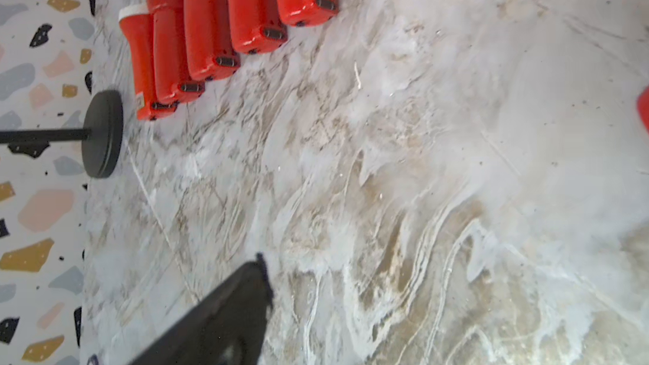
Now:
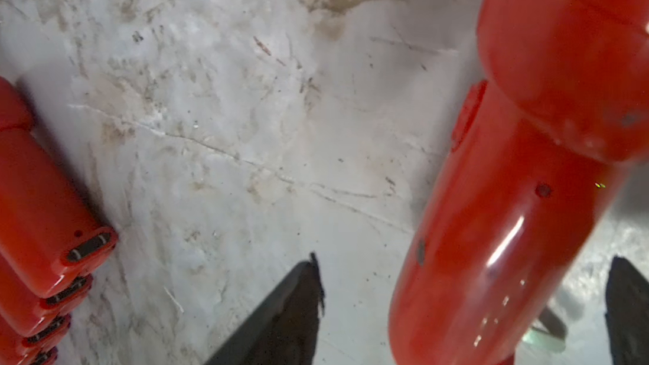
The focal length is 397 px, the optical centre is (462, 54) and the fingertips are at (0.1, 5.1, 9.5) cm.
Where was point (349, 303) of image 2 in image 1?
[540, 121]
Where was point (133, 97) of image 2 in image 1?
out of view
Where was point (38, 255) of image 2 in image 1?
out of view
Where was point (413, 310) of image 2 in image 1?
out of view
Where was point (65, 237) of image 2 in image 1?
out of view
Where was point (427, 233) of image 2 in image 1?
out of view
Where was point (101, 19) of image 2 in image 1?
out of view
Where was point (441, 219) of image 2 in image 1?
out of view
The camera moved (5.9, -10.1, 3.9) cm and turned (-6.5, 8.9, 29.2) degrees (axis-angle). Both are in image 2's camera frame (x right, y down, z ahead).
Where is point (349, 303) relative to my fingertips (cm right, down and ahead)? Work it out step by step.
Same point in image 1: (540, 121)
Lens distortion: small
Corrected for the turn = (540, 121) rotated by (6.5, -8.9, -29.2) degrees = (490, 46)
Disparity in y = 46 - 303 = -257 px
Pixels from centre = 46 - 54 = -8 px
Depth = (focal length · move down - pixels from centre · move ahead) / disparity = (397 · (-10.1) - (-8) · 3.9) / (-257) = (-4009.7 - (-31.2)) / (-257) = -3978.5 / (-257) = 15.5 cm
Right of the camera ≈ -4.4 cm
Down from the camera ≈ 9.1 cm
From the fingertips = (right, down, depth) - fingertips = (-4.4, 9.1, 15.5) - (0.1, 5.1, 9.5) = (-4.5, 4.0, 6.0) cm
Would closing now pinch that exact spot? no
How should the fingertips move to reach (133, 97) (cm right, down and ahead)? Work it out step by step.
Same point in image 1: out of view, so can't triangulate
Estimated depth ≈ 19.3 cm
Right of the camera ≈ -16.0 cm
Down from the camera ≈ 1.9 cm
From the fingertips = (right, down, depth) - fingertips = (-16.0, 1.9, 19.3) - (0.1, 5.1, 9.5) = (-16.1, -3.2, 9.8) cm
Would closing now pinch that exact spot? no
